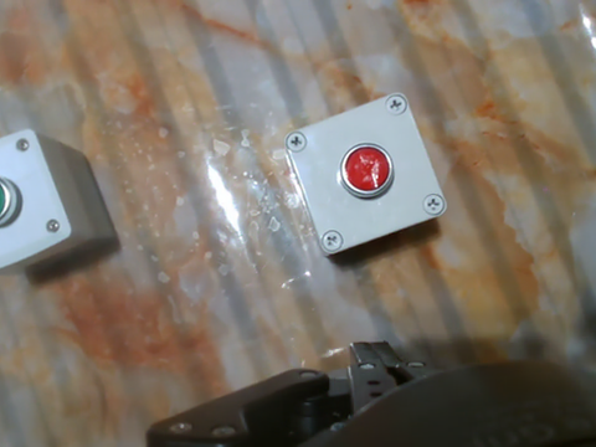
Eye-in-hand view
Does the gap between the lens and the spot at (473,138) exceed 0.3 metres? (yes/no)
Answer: yes
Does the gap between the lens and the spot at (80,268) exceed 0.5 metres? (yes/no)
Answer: no
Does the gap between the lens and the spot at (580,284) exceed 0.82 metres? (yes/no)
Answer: no
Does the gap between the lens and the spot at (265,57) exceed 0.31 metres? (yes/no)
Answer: yes
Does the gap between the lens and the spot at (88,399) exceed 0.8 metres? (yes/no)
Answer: no
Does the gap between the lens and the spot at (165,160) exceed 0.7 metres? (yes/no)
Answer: no
